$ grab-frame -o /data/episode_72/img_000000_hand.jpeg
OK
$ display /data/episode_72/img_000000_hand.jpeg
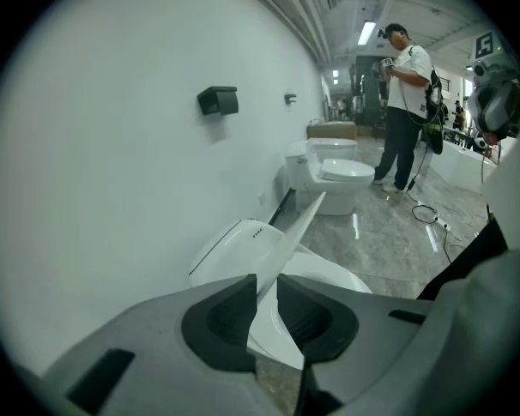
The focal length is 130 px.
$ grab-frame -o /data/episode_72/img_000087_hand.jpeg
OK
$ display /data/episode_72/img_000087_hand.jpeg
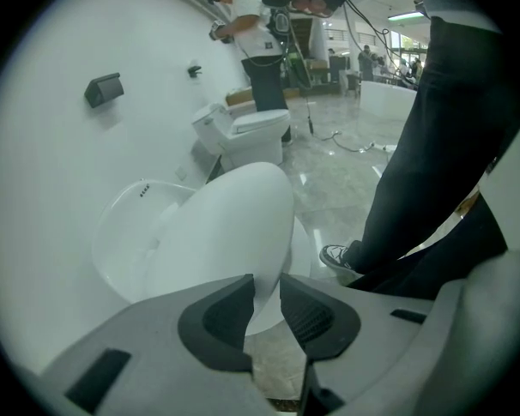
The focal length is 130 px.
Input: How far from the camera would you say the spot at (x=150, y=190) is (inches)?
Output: 14.4
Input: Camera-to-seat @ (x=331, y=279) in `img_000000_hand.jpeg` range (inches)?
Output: 14.9
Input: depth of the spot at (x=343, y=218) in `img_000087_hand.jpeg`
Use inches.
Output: 27.4
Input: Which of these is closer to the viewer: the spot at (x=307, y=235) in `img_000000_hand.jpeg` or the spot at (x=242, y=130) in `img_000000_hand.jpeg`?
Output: spot at (x=242, y=130) in `img_000000_hand.jpeg`
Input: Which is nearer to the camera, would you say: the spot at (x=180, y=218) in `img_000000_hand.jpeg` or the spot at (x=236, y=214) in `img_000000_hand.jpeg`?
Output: spot at (x=180, y=218) in `img_000000_hand.jpeg`
